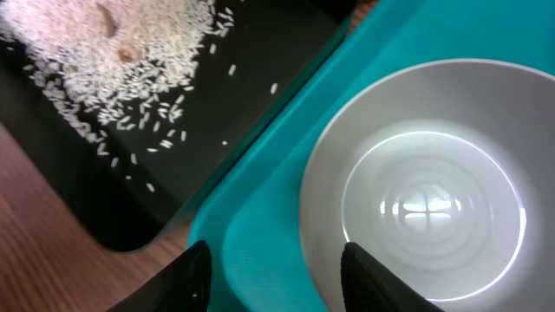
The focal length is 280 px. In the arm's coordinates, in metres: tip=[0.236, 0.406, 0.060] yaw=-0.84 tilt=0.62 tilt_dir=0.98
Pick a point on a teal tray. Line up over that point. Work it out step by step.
Teal tray: pixel (414, 31)
Where the gripper would land: (294, 236)
Offset right in the image ≈ 0.071 m
Offset up in the image ≈ 0.116 m
Image right, in the arm's axes = (cos(yaw), sin(yaw)) = (cos(-0.84), sin(-0.84)) = (0.667, -0.745)
Image up, in the arm's axes = (-sin(yaw), cos(yaw)) = (0.745, 0.667)
Move = offset right · image right + offset up · image up = 0.071 · (0.667, -0.745) + 0.116 · (0.745, 0.667) = (0.134, 0.024) m
Goal = tip + move = (0.236, 0.406) + (0.134, 0.024) = (0.370, 0.430) m
Distance to move = √(0.134² + 0.024²) = 0.136 m
Lined up before moving (within 0.02 m)? 0.136 ≥ 0.02, so no
